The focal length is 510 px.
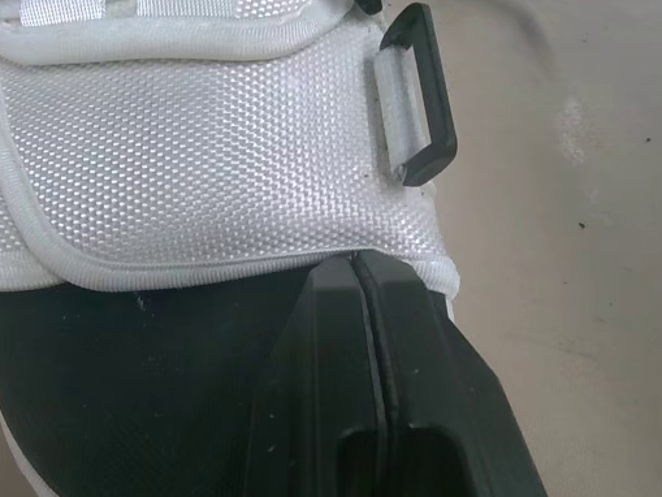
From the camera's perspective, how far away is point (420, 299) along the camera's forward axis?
0.071 m

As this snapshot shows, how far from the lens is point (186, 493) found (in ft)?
0.257

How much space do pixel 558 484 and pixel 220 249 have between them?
0.265 feet

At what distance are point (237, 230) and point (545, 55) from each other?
0.528ft

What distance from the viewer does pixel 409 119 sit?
105 mm

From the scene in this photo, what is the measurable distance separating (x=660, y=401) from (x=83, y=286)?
121mm

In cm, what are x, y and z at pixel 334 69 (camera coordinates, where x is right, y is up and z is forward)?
(0.1, 4.0, 11.5)

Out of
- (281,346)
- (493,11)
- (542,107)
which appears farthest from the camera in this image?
(493,11)

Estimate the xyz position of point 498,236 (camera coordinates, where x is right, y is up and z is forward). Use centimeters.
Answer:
(4.6, 0.3, 14.3)

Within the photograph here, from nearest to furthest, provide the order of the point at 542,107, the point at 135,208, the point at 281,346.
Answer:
the point at 281,346 < the point at 135,208 < the point at 542,107

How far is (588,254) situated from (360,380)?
10.1 cm

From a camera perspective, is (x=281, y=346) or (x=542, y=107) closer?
(x=281, y=346)

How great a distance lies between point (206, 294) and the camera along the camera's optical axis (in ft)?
0.308

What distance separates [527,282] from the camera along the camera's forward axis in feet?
0.434

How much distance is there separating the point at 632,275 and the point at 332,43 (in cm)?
9.5

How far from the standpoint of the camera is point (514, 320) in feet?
0.412

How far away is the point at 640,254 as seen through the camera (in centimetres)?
13.6

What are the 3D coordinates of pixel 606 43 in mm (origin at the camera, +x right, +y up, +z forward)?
(107, 80, 201)

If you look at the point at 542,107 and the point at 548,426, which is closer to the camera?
the point at 548,426

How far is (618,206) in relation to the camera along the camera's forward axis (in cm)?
14.6

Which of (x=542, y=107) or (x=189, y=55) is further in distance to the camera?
(x=542, y=107)

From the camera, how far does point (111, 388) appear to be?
0.091m

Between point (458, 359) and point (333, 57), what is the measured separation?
3.06 inches
